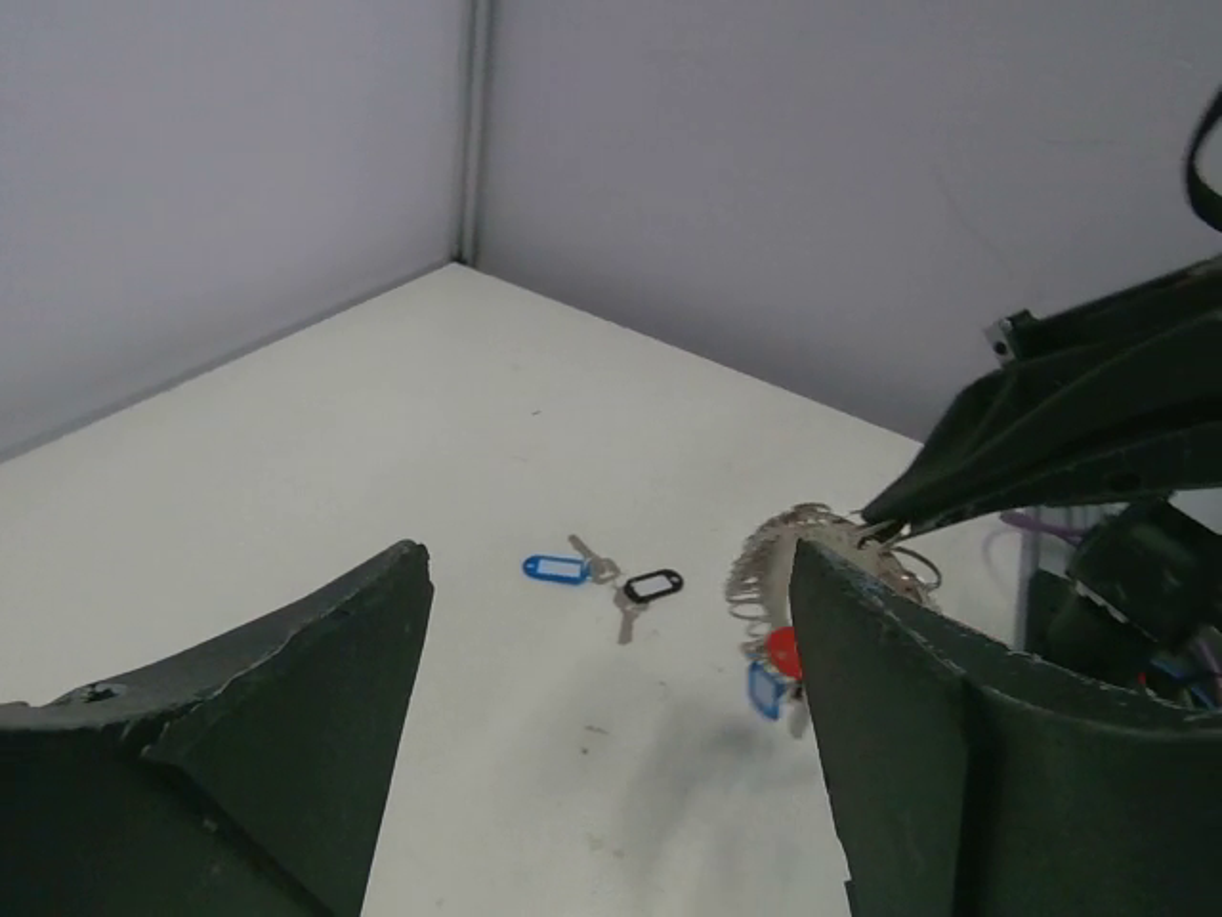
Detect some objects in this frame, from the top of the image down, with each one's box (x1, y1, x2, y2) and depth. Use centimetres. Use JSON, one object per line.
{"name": "key with blue tag", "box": [521, 554, 590, 586], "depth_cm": 54.2}
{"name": "key with black tag", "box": [613, 588, 649, 646], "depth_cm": 52.7}

